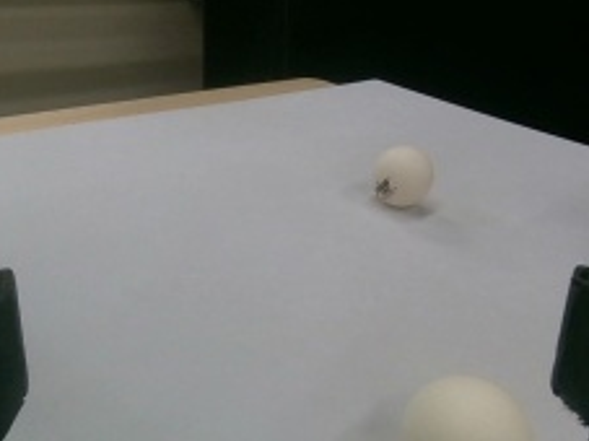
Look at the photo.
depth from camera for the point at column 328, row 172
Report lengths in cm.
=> about 42.6 cm
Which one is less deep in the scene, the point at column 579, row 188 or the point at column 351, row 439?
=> the point at column 351, row 439
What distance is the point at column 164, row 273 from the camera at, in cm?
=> about 27.5 cm
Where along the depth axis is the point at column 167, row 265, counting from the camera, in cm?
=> about 28.2 cm
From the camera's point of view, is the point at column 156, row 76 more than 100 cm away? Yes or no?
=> yes
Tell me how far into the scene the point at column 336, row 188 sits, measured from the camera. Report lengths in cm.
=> about 40.2 cm
